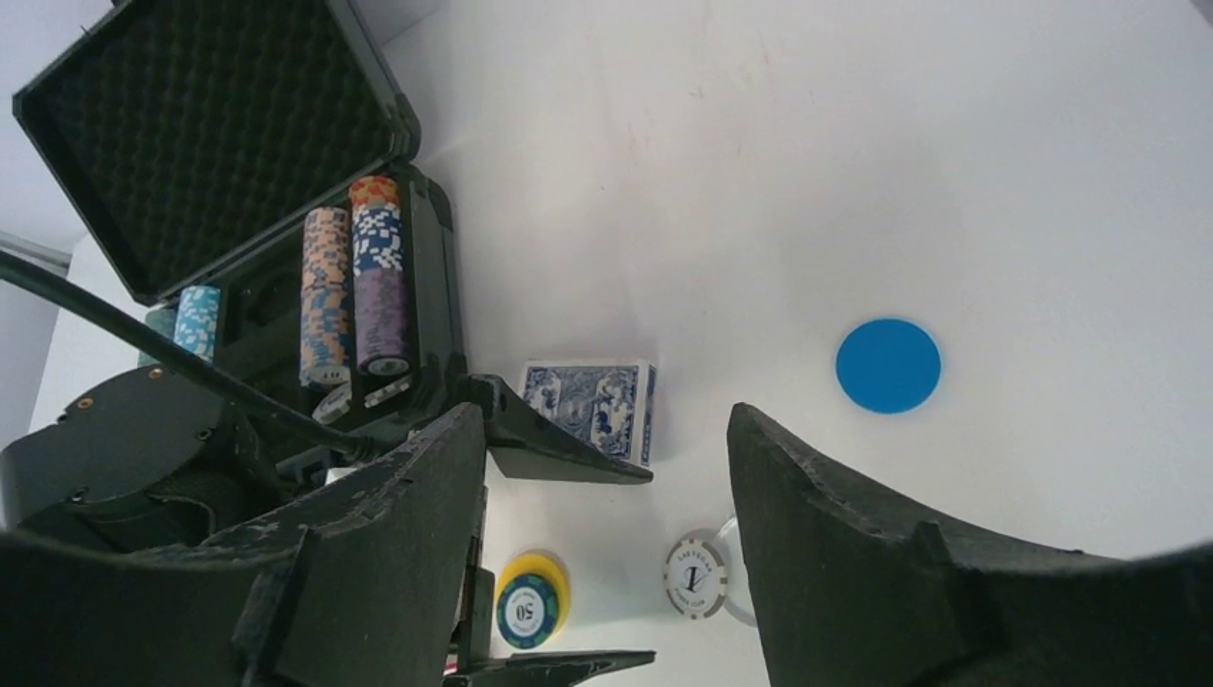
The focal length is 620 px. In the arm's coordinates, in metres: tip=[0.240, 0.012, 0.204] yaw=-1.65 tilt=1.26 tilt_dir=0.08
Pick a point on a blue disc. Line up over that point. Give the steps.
Blue disc: pixel (886, 364)
Where the gripper would land: (783, 490)
Gap right in the picture ≈ 0.059 m
Gap up in the picture ≈ 0.061 m
Picture right, in the arm's axes = (cos(yaw), sin(yaw)) = (cos(-1.65), sin(-1.65)) = (-0.079, -0.997)
Picture up, in the arm's axes = (-sin(yaw), cos(yaw)) = (0.997, -0.079)
Move = gap right × picture right + gap up × picture up = 0.059 × (-0.079, -0.997) + 0.061 × (0.997, -0.079) = (0.056, -0.064) m
New position = tip + move = (0.240, 0.012) + (0.056, -0.064) = (0.296, -0.052) m
Length of the move = √(0.056² + (-0.064)²) = 0.085 m
Lined up before moving (within 0.02 m)? 0.085 ≥ 0.02, so no
